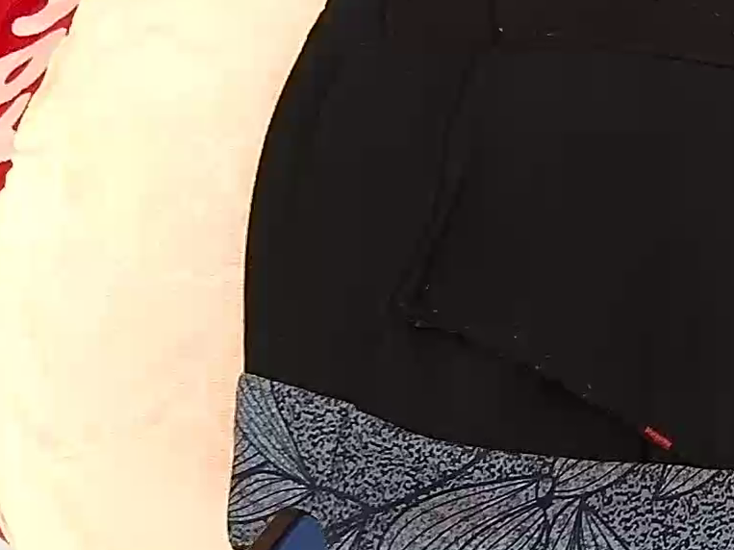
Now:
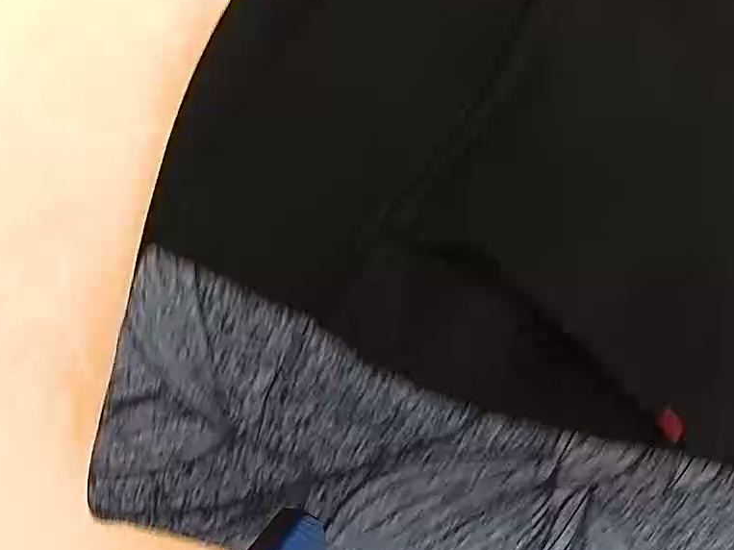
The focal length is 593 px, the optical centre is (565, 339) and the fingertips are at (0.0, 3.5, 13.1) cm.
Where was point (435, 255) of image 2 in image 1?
[426, 330]
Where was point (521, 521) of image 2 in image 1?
[523, 530]
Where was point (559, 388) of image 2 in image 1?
[559, 415]
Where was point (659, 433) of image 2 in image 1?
[649, 447]
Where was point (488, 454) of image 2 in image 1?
[495, 481]
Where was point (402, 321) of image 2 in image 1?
[414, 383]
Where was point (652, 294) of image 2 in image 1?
[626, 323]
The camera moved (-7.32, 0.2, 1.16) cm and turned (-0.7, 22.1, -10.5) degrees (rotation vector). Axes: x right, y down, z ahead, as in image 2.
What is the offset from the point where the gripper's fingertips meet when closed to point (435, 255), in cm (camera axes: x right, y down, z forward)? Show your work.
Match in image 1: (426, 330)
Lens distortion: small
Corrected for the turn = (426, 330) rotated by (0.7, -22.1, 10.5) degrees = (153, 266)
Parallax in x = 153 - 435 = -282 px
Pixels from centre = 153 - 565 = -412 px
Depth = (focal length × move right - pixels from centre × move ahead) / parallax = (593 × (-7.32) - (-412) × 1.16) / (-282) = (-4340.76 - (-477.92)) / (-282) = -3862.84 / (-282) = 13.7 cm
Right of the camera = (x - centre x) × depth / focal length = (435 - 565) × 13.7 / 593 = -3.0 cm
Down from the camera = (y - centre y) × depth / focal length = (255 - 339) × 13.7 / 593 = -1.9 cm
Offset = (right, down, depth) - fingertips = (-3.0, -1.9, 13.7) - (0.0, 3.5, 13.1) = (-3.0, -5.4, 0.6) cm
Between the fingers? no
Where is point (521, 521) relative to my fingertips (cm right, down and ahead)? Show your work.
Match in image 1: (523, 530)
Lens distortion: small
Corrected for the turn = (523, 530) rotated by (0.7, -22.1, 10.5) degrees = (236, 510)
Parallax in x = 236 - 521 = -285 px
Pixels from centre = 236 - 565 = -329 px
Depth = (focal length × move right - pixels from centre × move ahead) / parallax = (593 × (-7.32) - (-329) × 1.16) / (-285) = (-4340.76 - (-381.64)) / (-285) = -3959.12 / (-285) = 13.9 cm
Right of the camera ≈ -1.1 cm
Down from the camera ≈ 4.4 cm
Offset = (right, down, depth) - fingertips = (-1.1, 4.4, 13.9) - (0.0, 3.5, 13.1) = (-1.1, 0.9, 0.8) cm
Between the fingers? maybe
